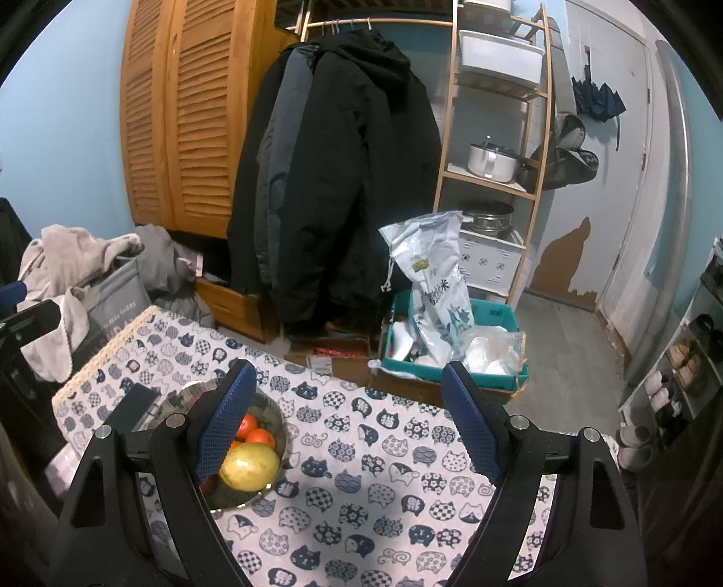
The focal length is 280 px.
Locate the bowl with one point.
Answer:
[276,479]

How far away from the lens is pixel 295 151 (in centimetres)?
55.6

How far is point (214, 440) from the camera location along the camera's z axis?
0.233ft

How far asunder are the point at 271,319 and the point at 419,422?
0.739 meters

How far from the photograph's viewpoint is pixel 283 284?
673 mm

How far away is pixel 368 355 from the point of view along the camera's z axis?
2.885 ft

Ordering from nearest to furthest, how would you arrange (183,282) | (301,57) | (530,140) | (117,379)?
(117,379) → (301,57) → (530,140) → (183,282)

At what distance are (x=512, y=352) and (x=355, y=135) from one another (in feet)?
1.983

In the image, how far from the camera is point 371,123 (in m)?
0.551

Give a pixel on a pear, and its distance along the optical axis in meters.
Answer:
(249, 465), 0.273 meters

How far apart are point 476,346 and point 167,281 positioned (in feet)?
3.177

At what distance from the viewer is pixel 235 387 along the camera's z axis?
0.300 feet

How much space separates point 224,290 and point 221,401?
0.988 m

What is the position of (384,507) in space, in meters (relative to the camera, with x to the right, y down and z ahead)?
(0.051, 0.310, 0.312)

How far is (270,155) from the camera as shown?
57.4cm

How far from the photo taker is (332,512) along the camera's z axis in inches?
11.54

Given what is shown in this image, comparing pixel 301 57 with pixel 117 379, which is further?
pixel 301 57

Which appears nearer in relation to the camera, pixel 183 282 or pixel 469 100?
pixel 469 100

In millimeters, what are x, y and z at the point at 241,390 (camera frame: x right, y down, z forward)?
(-41, 38, 97)
